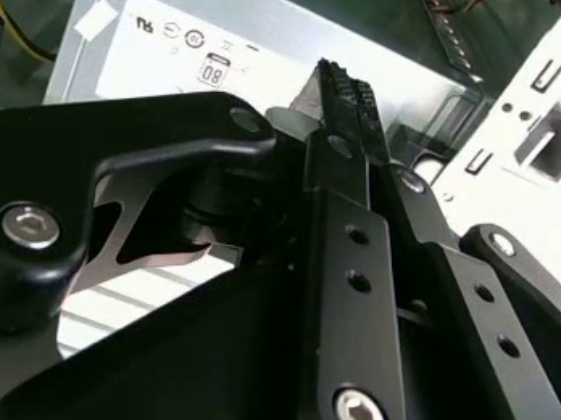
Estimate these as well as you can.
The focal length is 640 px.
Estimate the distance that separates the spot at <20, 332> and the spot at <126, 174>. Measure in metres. 0.03 metres
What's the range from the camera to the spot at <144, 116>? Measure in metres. 0.10 metres
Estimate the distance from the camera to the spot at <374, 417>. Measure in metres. 0.07 metres
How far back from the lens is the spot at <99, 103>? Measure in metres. 0.10 metres
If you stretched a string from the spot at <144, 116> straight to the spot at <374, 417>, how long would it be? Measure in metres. 0.06 metres
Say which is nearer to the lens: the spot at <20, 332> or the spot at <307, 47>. the spot at <20, 332>
